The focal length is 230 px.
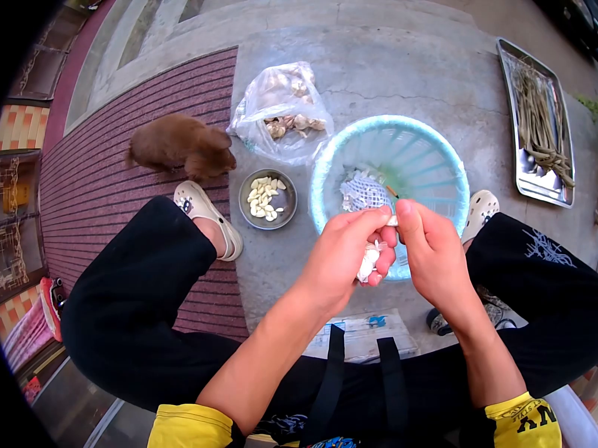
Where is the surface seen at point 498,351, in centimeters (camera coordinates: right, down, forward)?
(20.1, 13.6, 14.2)

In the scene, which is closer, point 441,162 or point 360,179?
point 441,162

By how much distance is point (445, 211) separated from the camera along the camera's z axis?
0.338 metres

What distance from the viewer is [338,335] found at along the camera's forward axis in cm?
39.1

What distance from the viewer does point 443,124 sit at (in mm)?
479

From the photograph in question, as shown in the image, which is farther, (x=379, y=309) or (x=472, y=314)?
(x=379, y=309)

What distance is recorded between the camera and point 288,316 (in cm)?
18.9

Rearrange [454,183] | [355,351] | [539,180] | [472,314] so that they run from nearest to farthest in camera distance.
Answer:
[472,314] < [454,183] < [355,351] < [539,180]

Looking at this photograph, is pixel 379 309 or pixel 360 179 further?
pixel 379 309

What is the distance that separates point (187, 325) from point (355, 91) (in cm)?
87.5

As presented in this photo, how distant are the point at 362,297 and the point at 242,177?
0.440m

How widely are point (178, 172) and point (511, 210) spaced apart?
3.341 feet

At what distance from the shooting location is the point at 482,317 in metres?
0.158

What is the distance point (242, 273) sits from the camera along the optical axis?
1.992 ft

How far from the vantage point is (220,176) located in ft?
1.917

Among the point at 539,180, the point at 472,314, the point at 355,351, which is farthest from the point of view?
the point at 539,180

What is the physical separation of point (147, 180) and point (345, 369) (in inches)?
29.68

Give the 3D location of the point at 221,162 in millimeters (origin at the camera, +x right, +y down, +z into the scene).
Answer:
(-159, -122, 434)

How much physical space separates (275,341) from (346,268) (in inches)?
3.62

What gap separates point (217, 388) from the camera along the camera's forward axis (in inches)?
7.09

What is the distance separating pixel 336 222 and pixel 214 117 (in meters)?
0.544

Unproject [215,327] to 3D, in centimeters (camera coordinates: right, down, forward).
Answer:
(-28.1, 32.9, 65.7)

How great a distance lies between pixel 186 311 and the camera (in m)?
0.652
